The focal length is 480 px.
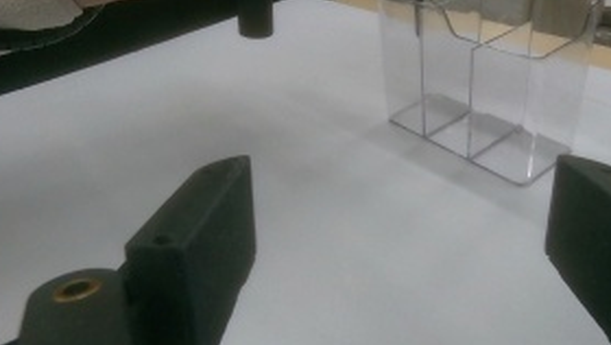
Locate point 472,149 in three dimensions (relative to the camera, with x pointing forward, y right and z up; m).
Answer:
(0.297, 0.108, 0.015)

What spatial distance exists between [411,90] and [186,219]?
27.3cm

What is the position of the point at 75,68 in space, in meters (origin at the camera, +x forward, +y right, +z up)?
(0.579, -0.265, 0.121)

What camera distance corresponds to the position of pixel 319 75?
0.44 m

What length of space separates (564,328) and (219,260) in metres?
0.19

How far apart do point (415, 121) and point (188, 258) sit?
28.6 cm

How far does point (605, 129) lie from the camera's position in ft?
1.02

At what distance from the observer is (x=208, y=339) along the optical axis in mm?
76

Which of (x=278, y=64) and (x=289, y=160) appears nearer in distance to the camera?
(x=289, y=160)

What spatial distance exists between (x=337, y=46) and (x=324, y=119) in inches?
5.58

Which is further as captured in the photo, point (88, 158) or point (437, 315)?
point (88, 158)

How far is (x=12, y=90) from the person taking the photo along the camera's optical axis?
0.55 m

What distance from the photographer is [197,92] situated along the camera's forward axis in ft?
1.48

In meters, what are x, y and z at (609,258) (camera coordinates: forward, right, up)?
(0.079, 0.054, -0.015)

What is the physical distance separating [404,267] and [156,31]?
49.9cm

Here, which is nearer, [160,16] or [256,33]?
[256,33]

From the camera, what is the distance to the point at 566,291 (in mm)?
218

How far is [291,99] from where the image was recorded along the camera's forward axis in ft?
1.36

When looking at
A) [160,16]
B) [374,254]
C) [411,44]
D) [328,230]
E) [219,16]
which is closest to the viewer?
[374,254]

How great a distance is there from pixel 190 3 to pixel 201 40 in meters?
0.11

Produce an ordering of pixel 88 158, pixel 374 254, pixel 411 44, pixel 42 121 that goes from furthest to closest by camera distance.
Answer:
1. pixel 42 121
2. pixel 88 158
3. pixel 411 44
4. pixel 374 254

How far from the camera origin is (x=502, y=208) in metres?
0.27

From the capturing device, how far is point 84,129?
1.378ft
